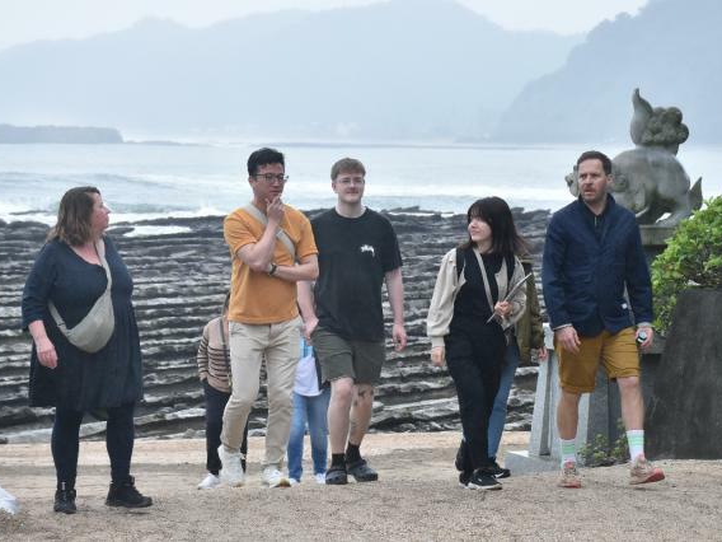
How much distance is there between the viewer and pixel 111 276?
1140cm

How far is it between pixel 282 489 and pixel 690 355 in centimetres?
268

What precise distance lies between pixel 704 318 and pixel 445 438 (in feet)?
25.5

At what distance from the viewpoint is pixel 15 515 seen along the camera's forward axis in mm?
10783

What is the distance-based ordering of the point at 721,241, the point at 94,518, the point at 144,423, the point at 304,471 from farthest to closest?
the point at 144,423 → the point at 304,471 → the point at 721,241 → the point at 94,518

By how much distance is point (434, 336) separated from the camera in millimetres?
12086

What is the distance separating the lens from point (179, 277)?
40.8m

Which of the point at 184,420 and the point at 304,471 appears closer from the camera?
the point at 304,471

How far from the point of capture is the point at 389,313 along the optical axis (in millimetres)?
34349

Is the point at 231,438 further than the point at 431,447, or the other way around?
the point at 431,447

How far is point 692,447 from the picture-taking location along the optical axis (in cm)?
1340

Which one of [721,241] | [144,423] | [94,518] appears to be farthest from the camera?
[144,423]

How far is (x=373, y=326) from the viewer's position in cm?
1291

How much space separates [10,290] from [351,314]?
24486mm

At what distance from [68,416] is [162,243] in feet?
135

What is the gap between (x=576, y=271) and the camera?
38.6 feet

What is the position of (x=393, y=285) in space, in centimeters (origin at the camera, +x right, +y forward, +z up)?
(17, 1343, -8)

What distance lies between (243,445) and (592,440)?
6.77 feet

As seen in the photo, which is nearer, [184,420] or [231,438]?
[231,438]

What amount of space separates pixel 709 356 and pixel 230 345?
2611 mm

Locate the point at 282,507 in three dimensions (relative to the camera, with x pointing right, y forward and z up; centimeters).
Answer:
(-35, 1119, -106)

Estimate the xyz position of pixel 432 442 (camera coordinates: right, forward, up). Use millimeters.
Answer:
(590, 20530, -1404)

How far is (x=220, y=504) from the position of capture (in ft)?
37.5
